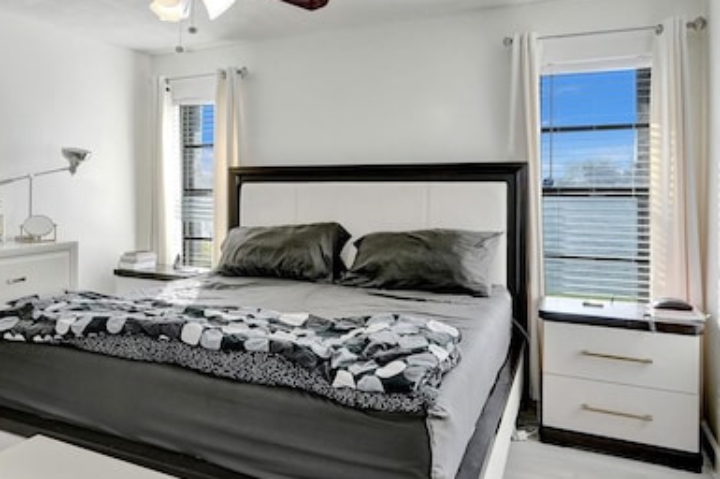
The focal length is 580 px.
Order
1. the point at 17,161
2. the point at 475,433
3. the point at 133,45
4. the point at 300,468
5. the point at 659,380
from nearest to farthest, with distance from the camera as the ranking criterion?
the point at 300,468 < the point at 475,433 < the point at 659,380 < the point at 17,161 < the point at 133,45

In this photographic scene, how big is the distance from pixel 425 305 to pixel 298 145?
6.32ft

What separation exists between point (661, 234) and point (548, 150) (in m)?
0.78

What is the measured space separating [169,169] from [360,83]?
182 centimetres

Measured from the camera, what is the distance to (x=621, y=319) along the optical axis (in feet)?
10.2

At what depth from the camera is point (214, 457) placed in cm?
188

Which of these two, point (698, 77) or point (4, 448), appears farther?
point (698, 77)

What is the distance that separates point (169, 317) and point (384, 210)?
6.86 feet

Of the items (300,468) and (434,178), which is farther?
(434,178)

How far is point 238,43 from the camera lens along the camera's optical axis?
14.8 feet

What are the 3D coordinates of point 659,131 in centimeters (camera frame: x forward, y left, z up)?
(339, -166, 62)

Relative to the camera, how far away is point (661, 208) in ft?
11.2

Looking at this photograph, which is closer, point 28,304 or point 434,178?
point 28,304

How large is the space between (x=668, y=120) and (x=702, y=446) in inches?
67.0

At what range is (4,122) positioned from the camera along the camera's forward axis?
145 inches

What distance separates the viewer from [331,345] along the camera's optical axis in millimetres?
1890

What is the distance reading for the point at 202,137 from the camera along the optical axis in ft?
15.9

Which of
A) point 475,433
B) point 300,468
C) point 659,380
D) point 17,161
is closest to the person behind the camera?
point 300,468

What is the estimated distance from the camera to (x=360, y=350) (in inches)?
73.0

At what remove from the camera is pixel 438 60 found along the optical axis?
3910 millimetres

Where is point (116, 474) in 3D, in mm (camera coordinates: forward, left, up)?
(1834, 762, -725)

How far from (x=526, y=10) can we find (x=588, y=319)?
1.91 metres

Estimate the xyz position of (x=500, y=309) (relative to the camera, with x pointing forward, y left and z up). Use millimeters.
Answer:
(3095, -700, -343)
